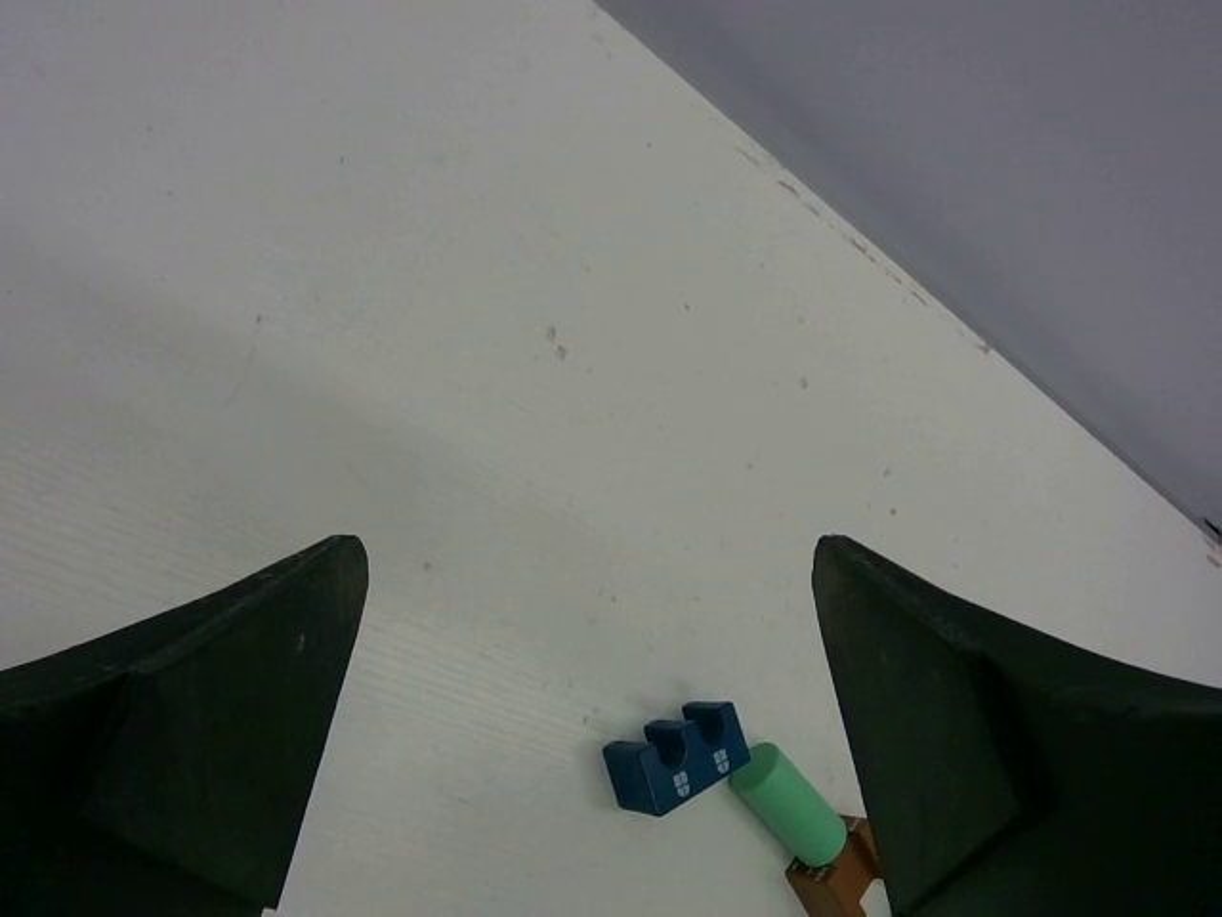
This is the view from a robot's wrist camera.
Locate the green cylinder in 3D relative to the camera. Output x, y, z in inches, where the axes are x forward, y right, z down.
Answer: [13.9, 2.8, 6.0]
